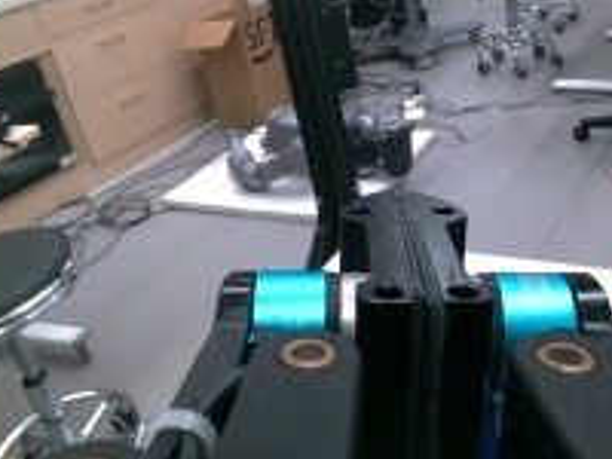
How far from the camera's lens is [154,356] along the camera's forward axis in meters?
1.775

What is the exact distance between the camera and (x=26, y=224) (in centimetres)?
267.0

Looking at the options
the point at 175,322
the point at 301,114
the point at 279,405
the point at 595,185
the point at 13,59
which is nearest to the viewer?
the point at 279,405

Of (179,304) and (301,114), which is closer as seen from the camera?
(301,114)

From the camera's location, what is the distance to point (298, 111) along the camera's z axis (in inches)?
59.15

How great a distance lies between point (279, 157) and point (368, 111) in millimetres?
571

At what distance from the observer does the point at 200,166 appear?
2.865 m

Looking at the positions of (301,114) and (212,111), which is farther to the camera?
(212,111)

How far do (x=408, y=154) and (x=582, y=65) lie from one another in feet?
4.017

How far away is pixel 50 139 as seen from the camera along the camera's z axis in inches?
108.07

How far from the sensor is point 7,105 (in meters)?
2.565

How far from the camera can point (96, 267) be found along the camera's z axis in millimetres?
2278

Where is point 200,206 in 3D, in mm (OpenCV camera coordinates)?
(-389, -86, 2484)

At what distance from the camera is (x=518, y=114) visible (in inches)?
103.98

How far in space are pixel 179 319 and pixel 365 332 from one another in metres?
1.859

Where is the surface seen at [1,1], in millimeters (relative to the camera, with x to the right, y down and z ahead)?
(-1128, -847, 2487)

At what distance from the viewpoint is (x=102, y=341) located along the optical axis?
188.4cm

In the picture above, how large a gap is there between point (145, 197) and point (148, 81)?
0.648 metres

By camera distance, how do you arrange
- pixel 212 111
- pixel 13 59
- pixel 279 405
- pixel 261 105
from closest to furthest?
pixel 279 405
pixel 13 59
pixel 261 105
pixel 212 111

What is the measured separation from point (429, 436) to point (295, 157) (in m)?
2.326

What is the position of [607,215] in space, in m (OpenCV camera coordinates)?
(0.873, -0.040, 1.883)

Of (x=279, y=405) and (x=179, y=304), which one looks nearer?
(x=279, y=405)

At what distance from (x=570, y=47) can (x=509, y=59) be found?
0.347m
